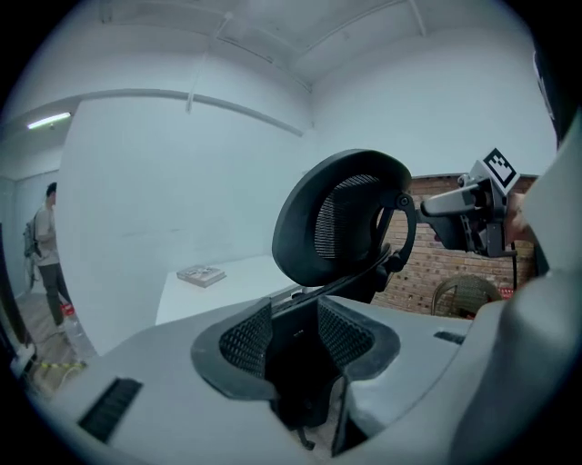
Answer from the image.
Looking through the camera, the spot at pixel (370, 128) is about 108.6 cm away.
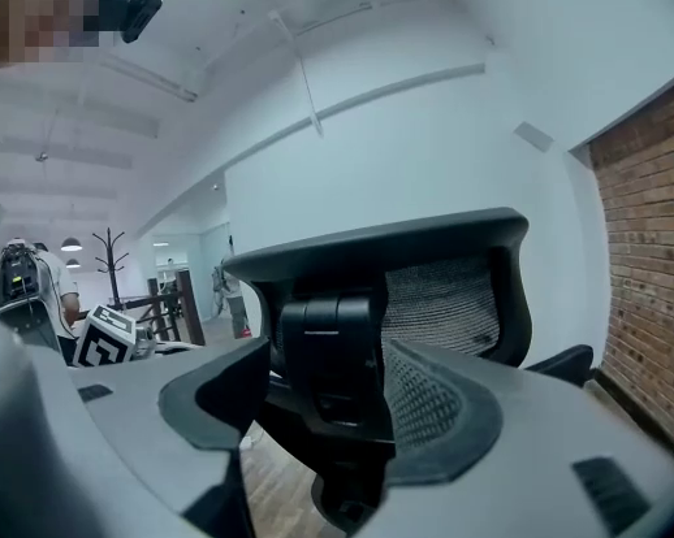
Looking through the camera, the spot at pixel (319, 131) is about 119.9 cm away.
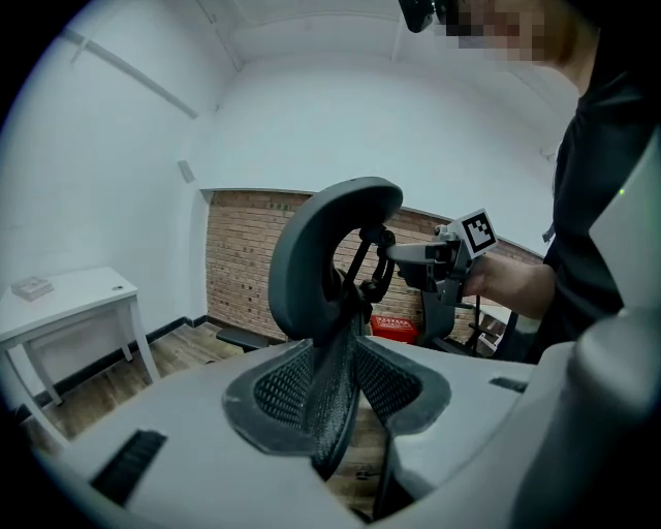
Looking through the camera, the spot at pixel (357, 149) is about 102.8 cm away.
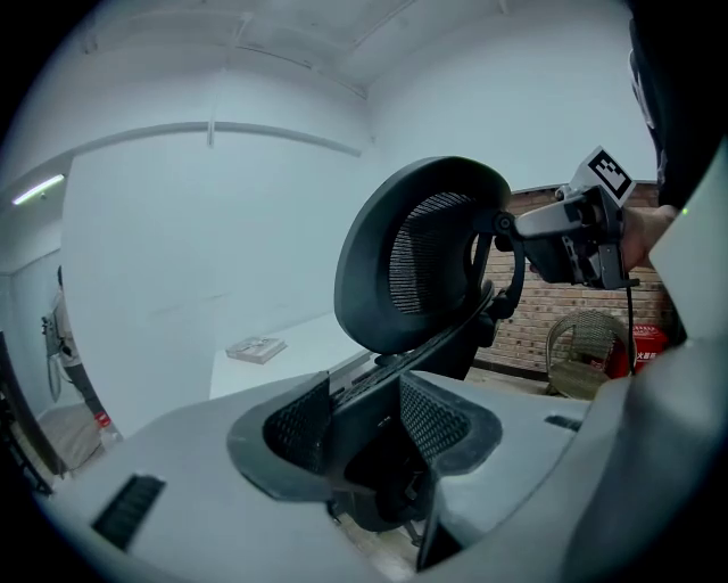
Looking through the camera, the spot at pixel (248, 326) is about 90.8 cm away.
